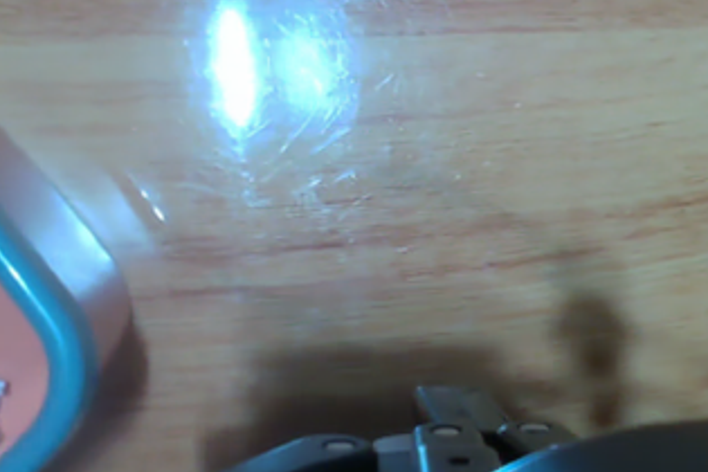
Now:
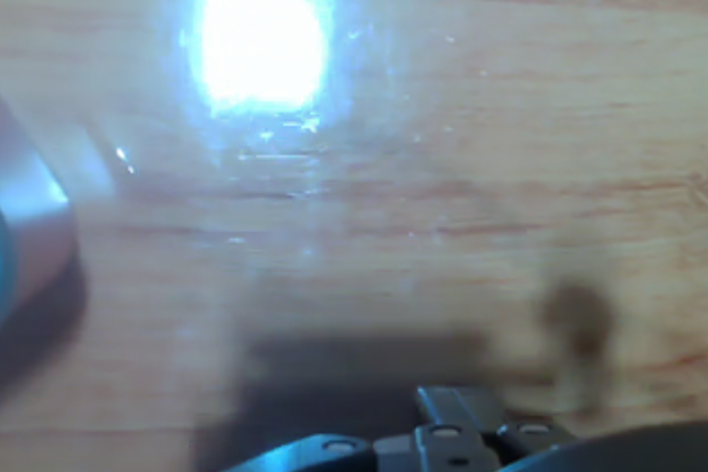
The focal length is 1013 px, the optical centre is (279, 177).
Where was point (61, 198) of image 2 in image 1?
[111, 267]
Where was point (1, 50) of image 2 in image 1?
[40, 129]
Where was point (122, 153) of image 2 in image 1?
[163, 217]
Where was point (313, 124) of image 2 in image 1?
[354, 172]
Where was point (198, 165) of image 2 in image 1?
[244, 223]
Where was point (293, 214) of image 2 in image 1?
[342, 262]
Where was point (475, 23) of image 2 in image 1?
[503, 57]
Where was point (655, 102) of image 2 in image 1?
[689, 117]
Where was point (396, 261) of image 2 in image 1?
[449, 299]
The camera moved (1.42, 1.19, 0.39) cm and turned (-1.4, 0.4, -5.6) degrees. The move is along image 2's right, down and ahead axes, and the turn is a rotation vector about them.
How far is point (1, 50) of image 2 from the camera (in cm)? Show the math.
Match in image 1: (40, 129)
Lens distortion: small
Without the rotation = (40, 129) rotated by (1.4, -0.4, 5.6) degrees = (39, 81)
Disparity in x = 39 - 1 = 38 px
Pixels from centre = 39 - 279 = -240 px
Depth = (focal length × move right - pixels from centre × move ahead) / disparity = (1013 × 1.42 - (-240) × 0.39) / 38 = (1438.46 - (-93.6)) / 38 = 1532.06 / 38 = 40.3 cm
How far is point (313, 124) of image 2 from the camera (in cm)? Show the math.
Match in image 1: (354, 172)
Lens distortion: small
Without the rotation = (354, 172) rotated by (1.4, -0.4, 5.6) degrees = (348, 154)
Disparity in x = 348 - 313 = 35 px
Pixels from centre = 348 - 279 = 69 px
Depth = (focal length × move right - pixels from centre × move ahead) / disparity = (1013 × 1.42 - 69 × 0.39) / 35 = (1438.46 - 26.91) / 35 = 1411.55 / 35 = 40.3 cm
